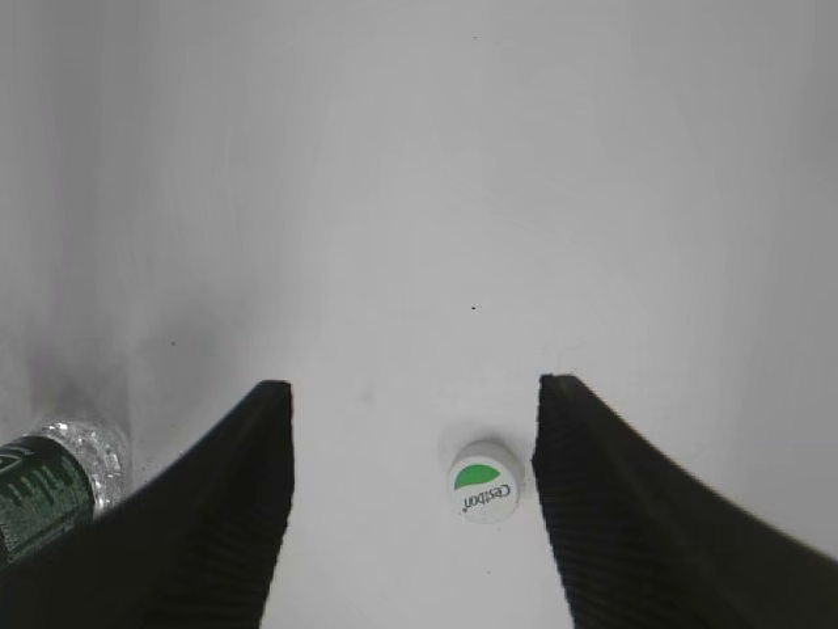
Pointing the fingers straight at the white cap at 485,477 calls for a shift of 0.03 m right and 0.10 m down.
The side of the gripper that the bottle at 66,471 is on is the left.
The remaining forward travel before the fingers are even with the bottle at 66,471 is 0.15 m.
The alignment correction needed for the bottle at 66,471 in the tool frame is 0.16 m left and 0.13 m down.
